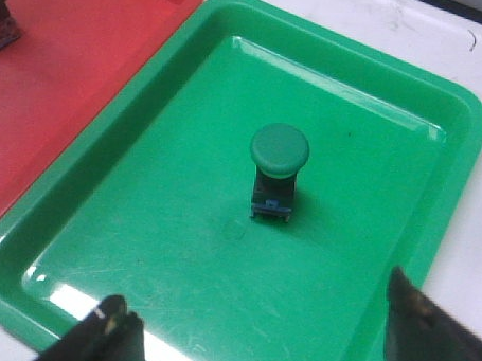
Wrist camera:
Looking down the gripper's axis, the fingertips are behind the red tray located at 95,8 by forty-one centimetres.
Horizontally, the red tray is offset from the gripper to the left.
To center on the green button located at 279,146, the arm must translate right.
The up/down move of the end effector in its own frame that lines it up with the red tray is five centimetres up.
